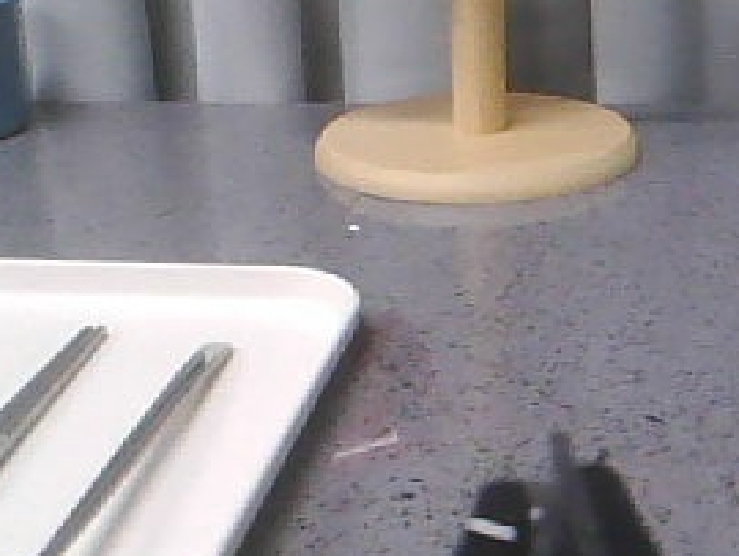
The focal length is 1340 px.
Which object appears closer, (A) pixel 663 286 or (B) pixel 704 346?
(B) pixel 704 346

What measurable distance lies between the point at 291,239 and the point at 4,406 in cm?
15.9

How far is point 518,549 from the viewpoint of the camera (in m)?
0.098

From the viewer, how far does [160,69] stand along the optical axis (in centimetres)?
76.0

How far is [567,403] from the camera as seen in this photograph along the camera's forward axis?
385 mm

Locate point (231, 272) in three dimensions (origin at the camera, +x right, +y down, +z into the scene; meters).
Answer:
(-0.046, -0.002, 0.461)

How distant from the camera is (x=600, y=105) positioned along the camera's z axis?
0.697m

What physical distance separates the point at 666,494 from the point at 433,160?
276mm

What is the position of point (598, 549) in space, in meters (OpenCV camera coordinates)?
(0.016, 0.019, 0.097)

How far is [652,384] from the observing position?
39.3 centimetres

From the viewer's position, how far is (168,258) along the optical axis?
52.1cm

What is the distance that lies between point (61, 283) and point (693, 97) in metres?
0.363

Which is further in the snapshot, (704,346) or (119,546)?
(704,346)

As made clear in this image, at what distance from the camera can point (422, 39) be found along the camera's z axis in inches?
27.51

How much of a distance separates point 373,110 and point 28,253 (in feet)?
0.664

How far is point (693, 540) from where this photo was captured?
12.44 inches

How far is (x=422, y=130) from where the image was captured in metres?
0.633

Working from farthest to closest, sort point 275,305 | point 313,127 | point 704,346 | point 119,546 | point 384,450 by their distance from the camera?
point 313,127
point 275,305
point 704,346
point 384,450
point 119,546

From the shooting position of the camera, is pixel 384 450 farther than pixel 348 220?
No

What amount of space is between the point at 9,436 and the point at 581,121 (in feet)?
1.110

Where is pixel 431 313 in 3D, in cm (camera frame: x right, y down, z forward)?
(2.1, 1.2, 45.5)

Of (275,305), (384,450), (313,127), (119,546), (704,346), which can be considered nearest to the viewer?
(119,546)
